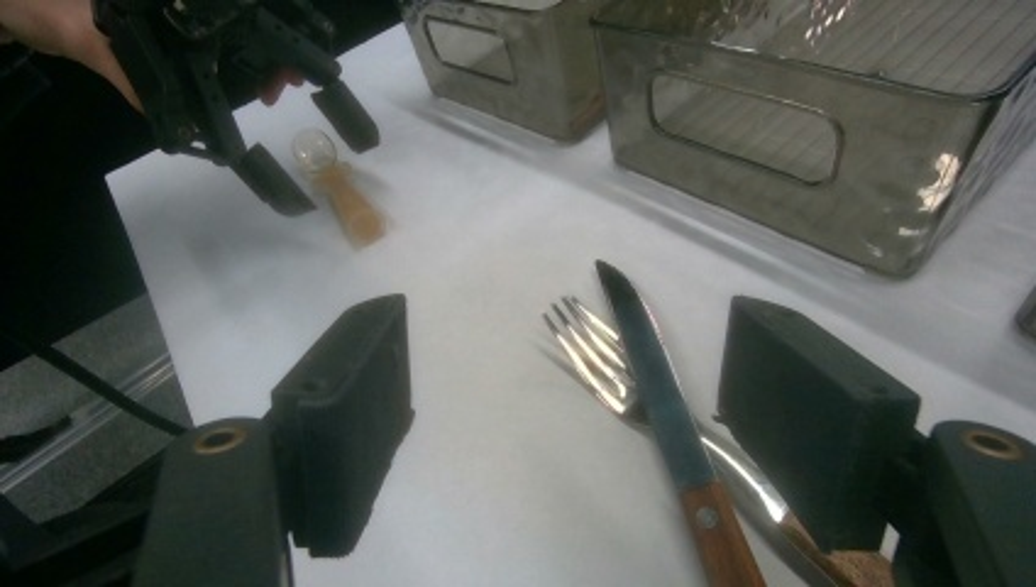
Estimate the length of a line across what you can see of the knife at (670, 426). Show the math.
Physical size ≈ 1.3 cm
Edges: (654, 433), (690, 418)
Size in the image = √((690 - 654)² + (433 - 418)²) = 39 px
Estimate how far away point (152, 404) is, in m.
1.167
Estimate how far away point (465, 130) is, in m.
0.346
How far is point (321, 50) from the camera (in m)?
0.289
